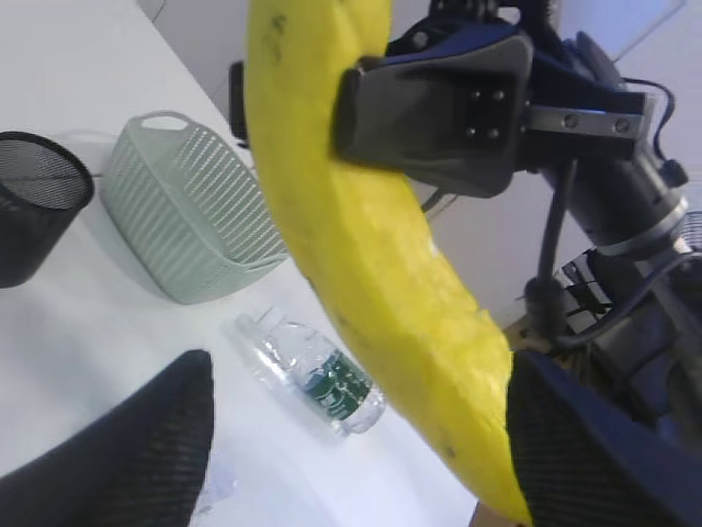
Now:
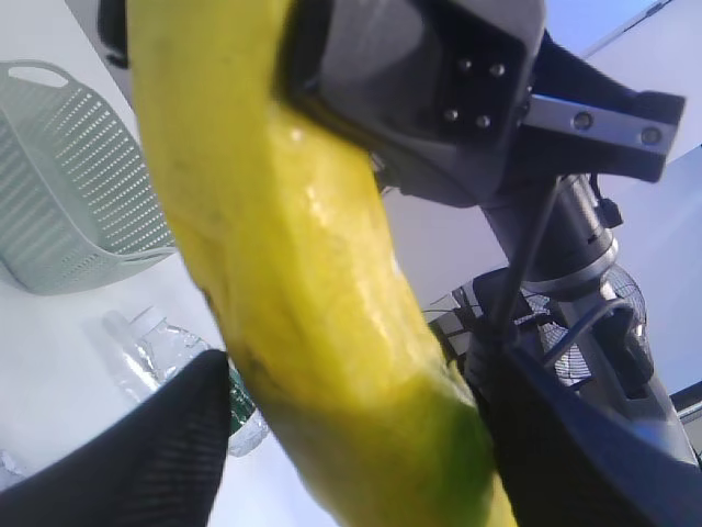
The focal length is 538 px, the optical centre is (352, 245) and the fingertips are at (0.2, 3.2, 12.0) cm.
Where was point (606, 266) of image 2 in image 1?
[675, 222]
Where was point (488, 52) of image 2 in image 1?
[487, 84]
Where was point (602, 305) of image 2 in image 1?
[673, 259]
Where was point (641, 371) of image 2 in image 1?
out of view
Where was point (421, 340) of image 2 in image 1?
[455, 296]
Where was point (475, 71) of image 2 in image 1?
[482, 99]
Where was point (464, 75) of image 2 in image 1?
[475, 102]
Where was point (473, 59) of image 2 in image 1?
[480, 90]
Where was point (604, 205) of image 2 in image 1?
[669, 167]
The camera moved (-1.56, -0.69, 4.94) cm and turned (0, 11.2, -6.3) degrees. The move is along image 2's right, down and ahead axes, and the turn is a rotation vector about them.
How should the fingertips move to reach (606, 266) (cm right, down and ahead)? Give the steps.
Same point in image 1: (675, 222)
Lens distortion: small
Corrected for the turn = (675, 222) rotated by (0, -11.2, 6.3) degrees = (546, 251)
Parallax in x = 546 - 606 = -60 px
Pixels from centre = 546 - 352 = 194 px
Depth = (focal length × move right - pixels from centre × move ahead) / parallax = (538 × (-1.56) - 194 × 4.94) / (-60) = (-839.28 - 958.36) / (-60) = -1797.64 / (-60) = 30.0 cm
Right of the camera ≈ 14.0 cm
Down from the camera ≈ 1.2 cm
From the fingertips = (right, down, depth) - fingertips = (14.0, 1.2, 30.0) - (0.2, 3.2, 12.0) = (13.8, -2.0, 18.0) cm
Between the fingers? no
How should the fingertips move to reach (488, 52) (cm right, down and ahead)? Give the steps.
Same point in image 1: (487, 84)
Lens distortion: small
Corrected for the turn = (487, 84) rotated by (0, -11.2, 6.3) degrees = (395, 99)
Parallax in x = 395 - 488 = -93 px
Pixels from centre = 395 - 352 = 43 px
Depth = (focal length × move right - pixels from centre × move ahead) / parallax = (538 × (-1.56) - 43 × 4.94) / (-93) = (-839.28 - 212.42) / (-93) = -1051.7 / (-93) = 11.3 cm
Right of the camera = (x - centre x) × depth / focal length = (488 - 352) × 11.3 / 538 = 2.9 cm
Down from the camera = (y - centre y) × depth / focal length = (52 - 245) × 11.3 / 538 = -4.1 cm
From the fingertips = (right, down, depth) - fingertips = (2.9, -4.1, 11.3) - (0.2, 3.2, 12.0) = (2.7, -7.3, -0.7) cm
Between the fingers? no
